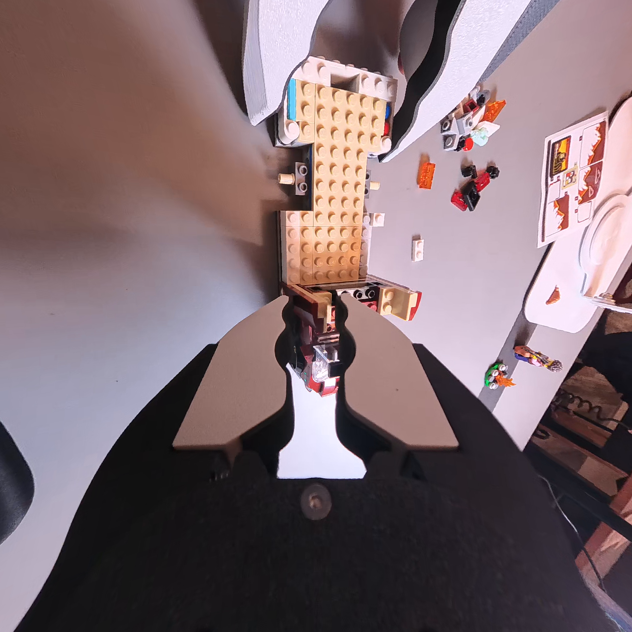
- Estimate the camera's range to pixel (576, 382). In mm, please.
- approx. 2326 millimeters
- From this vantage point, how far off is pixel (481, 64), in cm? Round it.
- approx. 12 centimeters
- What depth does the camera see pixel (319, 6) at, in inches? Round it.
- approx. 4 inches
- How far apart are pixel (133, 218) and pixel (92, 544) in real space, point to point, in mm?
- approx. 132 millimeters
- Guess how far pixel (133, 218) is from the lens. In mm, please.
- approx. 131 millimeters
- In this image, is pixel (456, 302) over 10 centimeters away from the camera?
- yes
